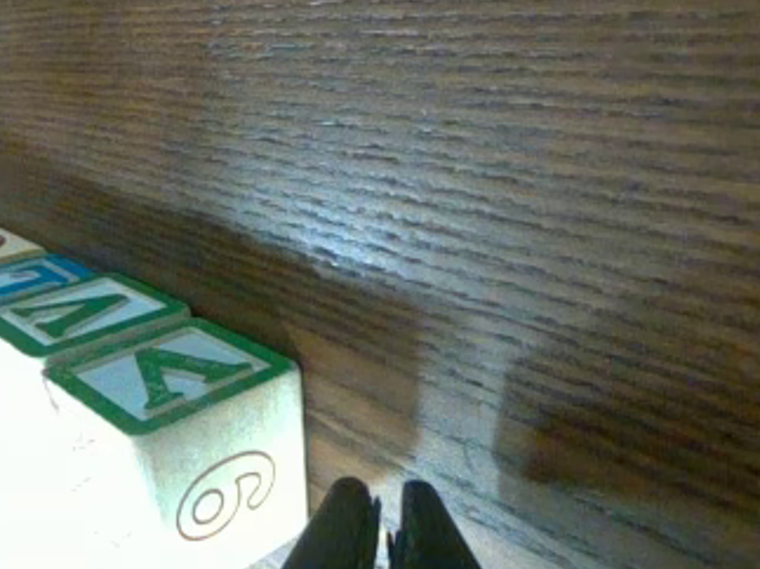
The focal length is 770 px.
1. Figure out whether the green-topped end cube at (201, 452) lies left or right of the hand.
Left
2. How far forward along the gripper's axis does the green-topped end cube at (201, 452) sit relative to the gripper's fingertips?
0.013 metres
